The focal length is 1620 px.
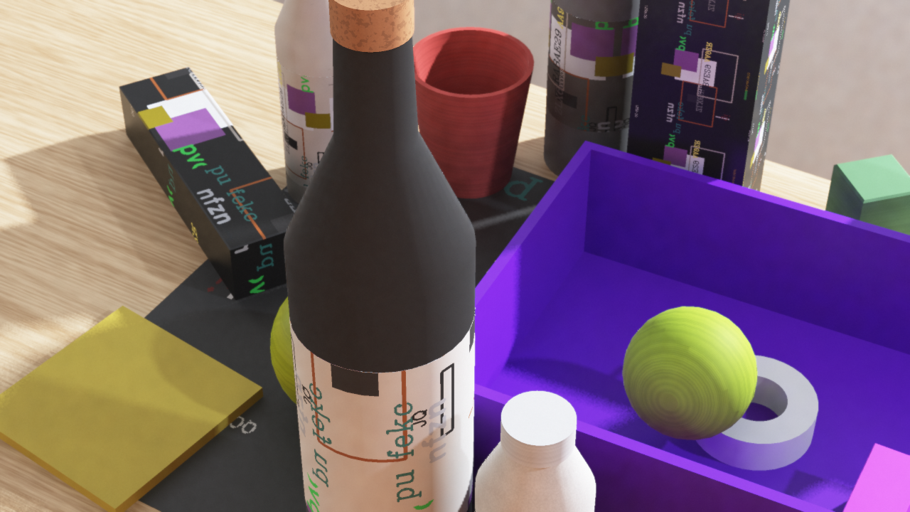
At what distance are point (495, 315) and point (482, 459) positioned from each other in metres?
0.084

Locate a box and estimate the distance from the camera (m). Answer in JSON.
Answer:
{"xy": [210, 178], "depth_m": 0.915}

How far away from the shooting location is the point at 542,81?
148.8 cm

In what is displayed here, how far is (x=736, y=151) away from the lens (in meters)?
0.854

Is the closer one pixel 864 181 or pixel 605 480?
pixel 605 480

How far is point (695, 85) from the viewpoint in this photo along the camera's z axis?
33.01 inches

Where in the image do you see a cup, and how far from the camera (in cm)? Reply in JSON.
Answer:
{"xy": [472, 121], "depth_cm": 91.6}

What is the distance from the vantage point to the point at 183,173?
3.012 feet

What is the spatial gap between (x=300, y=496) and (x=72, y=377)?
0.144 metres

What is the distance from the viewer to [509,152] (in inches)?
37.37

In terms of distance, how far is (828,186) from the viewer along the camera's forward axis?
3.190 feet

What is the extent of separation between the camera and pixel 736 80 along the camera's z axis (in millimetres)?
828

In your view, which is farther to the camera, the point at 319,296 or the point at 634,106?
the point at 634,106

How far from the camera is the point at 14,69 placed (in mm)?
1066

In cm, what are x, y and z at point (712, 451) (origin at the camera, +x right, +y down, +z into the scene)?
(12.7, 9.6, 79.9)

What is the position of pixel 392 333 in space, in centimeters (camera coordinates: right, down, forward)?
(-2.4, 3.0, 62.3)

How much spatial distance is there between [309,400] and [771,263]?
1.005ft

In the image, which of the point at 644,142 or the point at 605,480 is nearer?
the point at 605,480

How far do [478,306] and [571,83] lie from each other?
0.660 feet
